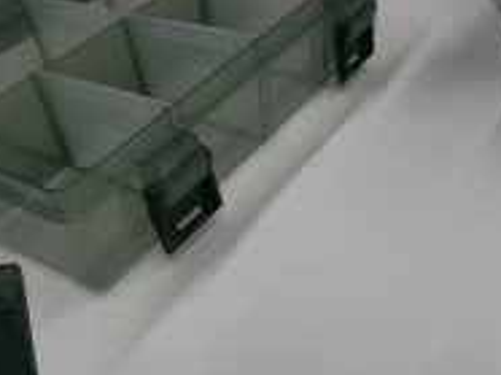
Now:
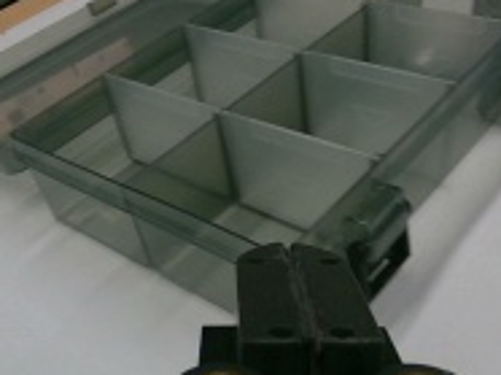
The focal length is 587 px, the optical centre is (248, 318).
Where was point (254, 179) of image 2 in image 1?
[79, 138]
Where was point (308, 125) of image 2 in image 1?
[145, 89]
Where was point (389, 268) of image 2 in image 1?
[200, 216]
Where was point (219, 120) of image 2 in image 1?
[36, 79]
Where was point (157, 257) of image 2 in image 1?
out of view
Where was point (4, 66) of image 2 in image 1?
out of view
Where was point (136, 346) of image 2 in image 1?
out of view
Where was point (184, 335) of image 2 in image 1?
hidden
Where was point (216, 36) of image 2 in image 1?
[51, 3]
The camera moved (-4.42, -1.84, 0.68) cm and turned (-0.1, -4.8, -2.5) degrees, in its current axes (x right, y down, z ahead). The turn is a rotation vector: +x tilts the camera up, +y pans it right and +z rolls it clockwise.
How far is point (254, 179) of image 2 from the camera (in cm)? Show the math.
In image 1: (79, 138)
Lens distortion: small
With the camera's turn undone = (79, 138) rotated by (0.1, 4.8, 2.5) degrees = (139, 134)
Shift in x = 139 - 254 = -115 px
Pixels from centre = 139 - 248 = -109 px
Depth = (focal length × move right - pixels from centre × move ahead) / shift = (587 × (-4.42) - (-109) × 0.68) / (-115) = (-2594.54 - (-74.12)) / (-115) = -2520.42 / (-115) = 21.9 cm
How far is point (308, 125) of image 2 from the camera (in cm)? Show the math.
In image 1: (145, 89)
Lens distortion: small
With the camera's turn undone = (145, 89) rotated by (0.1, 4.8, 2.5) degrees = (205, 87)
Shift in x = 205 - 308 = -103 px
Pixels from centre = 205 - 248 = -43 px
Depth = (focal length × move right - pixels from centre × move ahead) / shift = (587 × (-4.42) - (-43) × 0.68) / (-103) = (-2594.54 - (-29.24)) / (-103) = -2565.3 / (-103) = 24.9 cm
